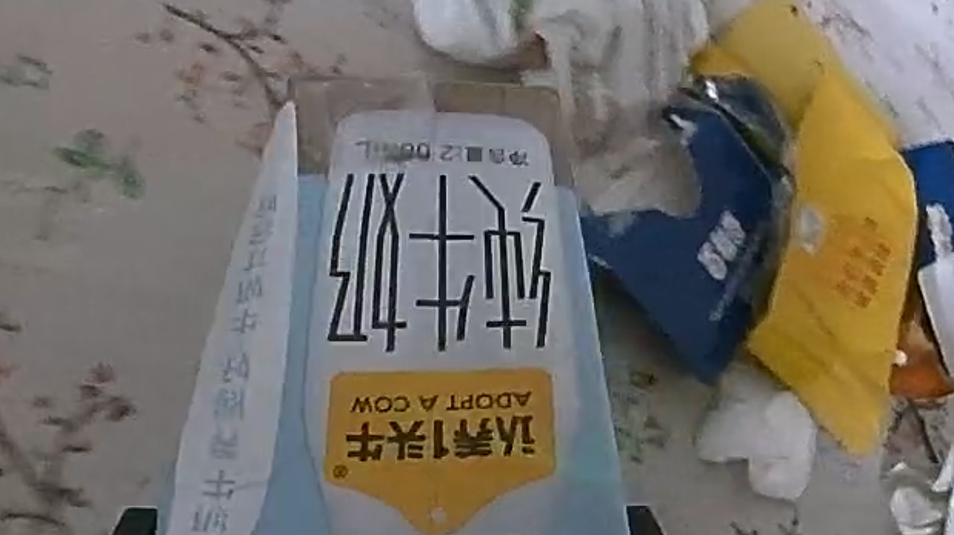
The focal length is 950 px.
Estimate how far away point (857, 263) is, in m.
0.276
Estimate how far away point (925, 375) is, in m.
0.304
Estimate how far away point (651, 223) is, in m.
0.262
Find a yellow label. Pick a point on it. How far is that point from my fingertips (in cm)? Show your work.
Where the fingertips would meet: at (392, 533), depth ≈ 13.1 cm
Yellow label: at (425, 441), depth ≈ 10.4 cm
Ahead = object depth - fingertip depth = 10.4 - 13.1 = -2.7 cm
Right of the fingertips ≈ 0.4 cm
Down from the fingertips ≈ -1.8 cm
Straight-line distance = √(ahead² + right² + down²) = √((-2.7)² + 0.4² + (-1.8)²) = 3.3 cm
